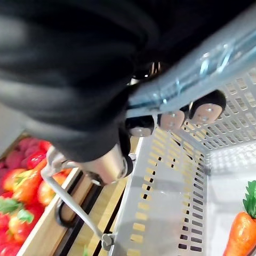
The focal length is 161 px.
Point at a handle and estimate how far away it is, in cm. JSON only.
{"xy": [241, 50], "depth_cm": 4.9}
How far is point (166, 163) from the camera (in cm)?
28.0
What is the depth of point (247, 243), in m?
0.229
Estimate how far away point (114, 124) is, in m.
0.069
